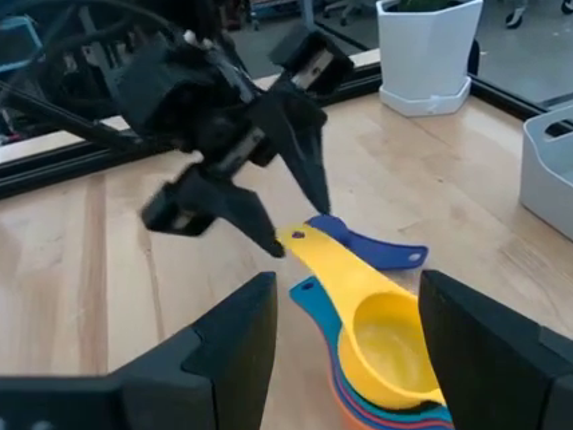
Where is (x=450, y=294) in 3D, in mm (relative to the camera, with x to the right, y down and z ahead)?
(34, 16, 88)

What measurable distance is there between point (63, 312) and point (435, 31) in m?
0.510

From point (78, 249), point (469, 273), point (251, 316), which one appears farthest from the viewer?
point (78, 249)

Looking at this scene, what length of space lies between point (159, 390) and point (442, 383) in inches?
2.68

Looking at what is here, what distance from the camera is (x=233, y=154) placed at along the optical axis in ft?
0.990

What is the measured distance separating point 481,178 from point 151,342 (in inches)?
14.58

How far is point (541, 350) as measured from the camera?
0.208 feet

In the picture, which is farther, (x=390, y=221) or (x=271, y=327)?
(x=390, y=221)

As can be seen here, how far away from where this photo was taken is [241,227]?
281mm

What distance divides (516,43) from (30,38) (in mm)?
2982

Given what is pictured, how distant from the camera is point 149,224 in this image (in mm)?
308

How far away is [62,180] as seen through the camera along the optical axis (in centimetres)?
59.8

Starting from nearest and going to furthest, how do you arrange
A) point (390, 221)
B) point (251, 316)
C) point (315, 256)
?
point (251, 316) < point (315, 256) < point (390, 221)

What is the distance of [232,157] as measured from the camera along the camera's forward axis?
11.92 inches

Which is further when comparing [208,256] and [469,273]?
[208,256]

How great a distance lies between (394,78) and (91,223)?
0.428m

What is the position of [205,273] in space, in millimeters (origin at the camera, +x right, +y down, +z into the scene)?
(-77, 56, 416)

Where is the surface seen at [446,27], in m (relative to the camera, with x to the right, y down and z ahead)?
(0.194, -0.228, 0.516)

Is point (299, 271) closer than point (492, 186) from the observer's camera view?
Yes

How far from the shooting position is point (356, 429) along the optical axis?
9.40 inches

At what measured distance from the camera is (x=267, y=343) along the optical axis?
90 mm

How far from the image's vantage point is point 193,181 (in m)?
0.292

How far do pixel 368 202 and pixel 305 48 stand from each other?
0.229 metres
